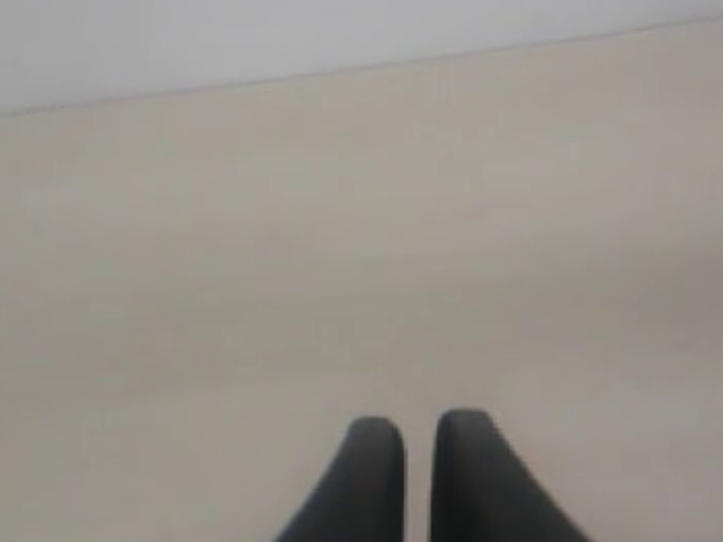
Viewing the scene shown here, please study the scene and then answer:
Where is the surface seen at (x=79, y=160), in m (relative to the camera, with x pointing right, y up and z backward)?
(-0.169, 0.067, -0.625)

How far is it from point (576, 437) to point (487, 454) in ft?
0.923

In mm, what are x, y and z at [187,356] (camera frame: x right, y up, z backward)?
(-76, -38, -451)

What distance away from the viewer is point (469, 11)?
25.28 inches

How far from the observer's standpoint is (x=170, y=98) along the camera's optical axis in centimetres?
67.8

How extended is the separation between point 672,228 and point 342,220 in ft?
0.535

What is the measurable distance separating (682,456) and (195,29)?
424 millimetres

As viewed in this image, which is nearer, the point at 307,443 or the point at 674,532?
the point at 674,532

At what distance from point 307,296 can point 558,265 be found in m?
0.116

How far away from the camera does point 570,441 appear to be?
0.372 m

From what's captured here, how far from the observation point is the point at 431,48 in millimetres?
657

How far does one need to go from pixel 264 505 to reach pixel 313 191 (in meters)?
0.220

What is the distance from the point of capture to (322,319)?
17.99 inches

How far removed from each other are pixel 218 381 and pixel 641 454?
0.177 m

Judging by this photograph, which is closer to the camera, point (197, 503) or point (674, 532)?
point (674, 532)

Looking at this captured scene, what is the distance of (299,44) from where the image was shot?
655mm

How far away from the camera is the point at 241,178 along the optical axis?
57.4cm

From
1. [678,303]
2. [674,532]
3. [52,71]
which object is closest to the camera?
[674,532]

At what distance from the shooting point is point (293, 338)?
1.474 ft

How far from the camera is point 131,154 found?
2.032ft

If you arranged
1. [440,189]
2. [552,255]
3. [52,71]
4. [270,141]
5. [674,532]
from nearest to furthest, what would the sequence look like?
[674,532], [552,255], [440,189], [270,141], [52,71]

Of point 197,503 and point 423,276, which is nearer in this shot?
point 197,503

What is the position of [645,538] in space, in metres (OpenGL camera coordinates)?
(0.093, -0.088, -0.332)
